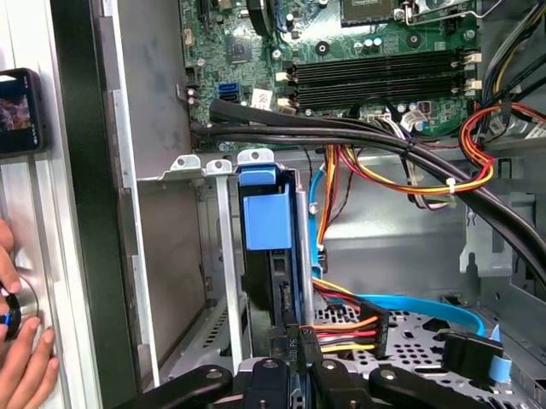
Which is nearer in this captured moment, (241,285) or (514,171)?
(241,285)

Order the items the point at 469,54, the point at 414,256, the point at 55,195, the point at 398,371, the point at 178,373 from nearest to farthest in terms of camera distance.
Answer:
the point at 398,371 < the point at 178,373 < the point at 469,54 < the point at 414,256 < the point at 55,195

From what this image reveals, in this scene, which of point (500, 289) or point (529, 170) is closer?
point (529, 170)

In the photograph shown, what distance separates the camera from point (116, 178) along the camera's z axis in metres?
0.15

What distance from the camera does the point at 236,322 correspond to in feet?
0.56

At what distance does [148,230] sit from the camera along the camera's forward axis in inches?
8.50

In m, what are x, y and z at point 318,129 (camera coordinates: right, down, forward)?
(0.030, -0.052, 0.224)

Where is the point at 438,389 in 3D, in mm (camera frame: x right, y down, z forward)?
(50, 55, 101)

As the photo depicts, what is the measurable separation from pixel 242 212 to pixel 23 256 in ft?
1.04

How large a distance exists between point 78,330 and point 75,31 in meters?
0.32

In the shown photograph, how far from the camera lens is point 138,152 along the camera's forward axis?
21.5 centimetres

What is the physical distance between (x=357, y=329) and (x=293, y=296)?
0.04 m

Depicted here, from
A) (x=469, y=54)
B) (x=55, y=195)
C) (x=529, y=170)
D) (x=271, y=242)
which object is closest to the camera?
(x=271, y=242)

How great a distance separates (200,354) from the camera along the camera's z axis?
0.21m

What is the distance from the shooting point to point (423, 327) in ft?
0.86

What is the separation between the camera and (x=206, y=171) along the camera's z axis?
0.16 meters

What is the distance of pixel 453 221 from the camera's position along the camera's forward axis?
0.30 m

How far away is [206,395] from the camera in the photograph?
0.10 m

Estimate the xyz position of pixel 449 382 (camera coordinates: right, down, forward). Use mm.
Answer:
(102, 101, 193)

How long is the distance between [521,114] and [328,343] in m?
0.22

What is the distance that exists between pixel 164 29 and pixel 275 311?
0.23 metres

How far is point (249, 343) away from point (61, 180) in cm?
27.9

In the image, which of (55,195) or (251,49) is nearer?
(251,49)
